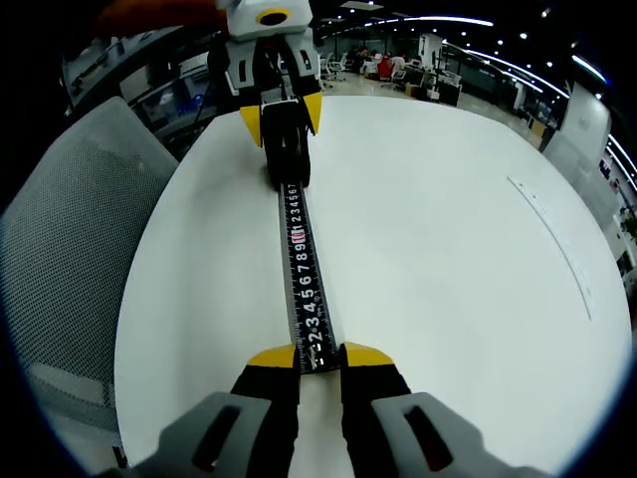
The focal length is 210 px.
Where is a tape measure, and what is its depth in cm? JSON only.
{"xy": [309, 309], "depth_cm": 12.9}
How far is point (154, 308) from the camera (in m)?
0.142
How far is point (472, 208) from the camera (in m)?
0.203
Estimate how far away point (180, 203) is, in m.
0.226
